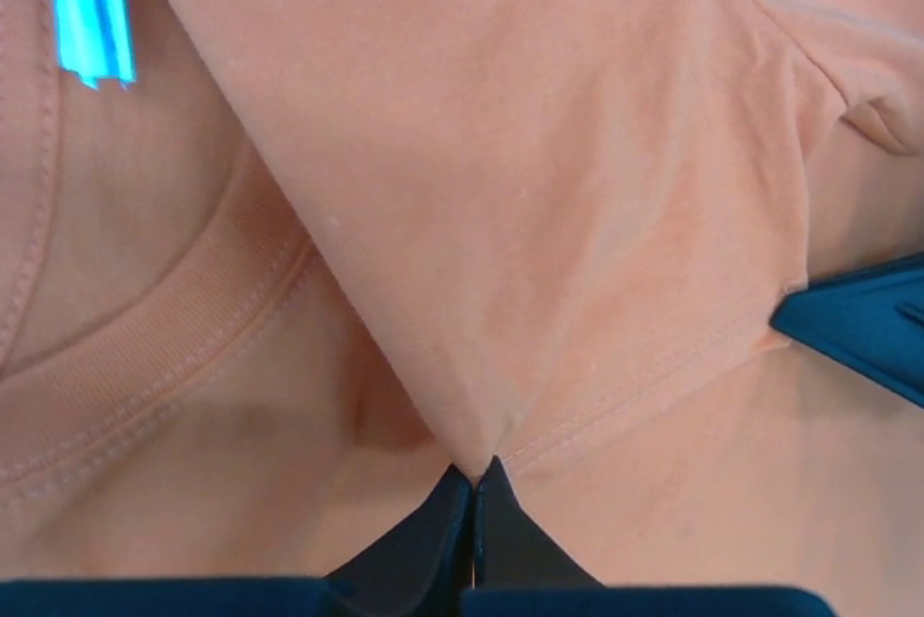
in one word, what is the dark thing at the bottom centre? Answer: gripper
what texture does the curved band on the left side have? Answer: it has fine ribbed lines with a row of stitching along its edge.
Ignoring left-right and up-down, how far ahead of the fingers along the gripper's pointing direction is the small bright blue tag located at (94,33)? (in millimetres) Answer: 44 mm
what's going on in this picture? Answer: a peach-coloured shirt is being pinched by dark gripper jaws, with another dark blue pointed tip touching it on the right.
remaining TCP advance to the t-shirt located at (515,233)? (in millimetres) Answer: 52 mm
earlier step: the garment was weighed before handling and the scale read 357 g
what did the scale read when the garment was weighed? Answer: 357 g
How far forward, along the gripper's axis, is the ribbed collar located at (139,339) from the tips of the jaws? (in millimetres) Answer: 16 mm
